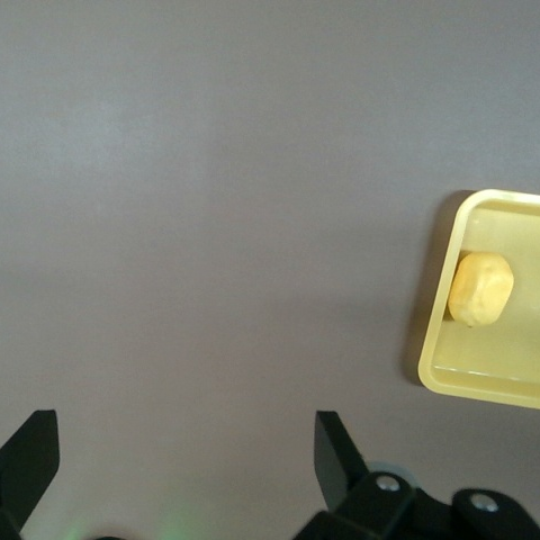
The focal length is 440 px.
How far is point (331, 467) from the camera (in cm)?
12.8
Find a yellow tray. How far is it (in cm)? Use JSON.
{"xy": [512, 360], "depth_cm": 56.2}
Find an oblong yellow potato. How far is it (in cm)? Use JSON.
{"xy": [483, 284], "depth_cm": 50.4}
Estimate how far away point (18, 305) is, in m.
0.623
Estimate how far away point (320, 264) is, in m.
0.563
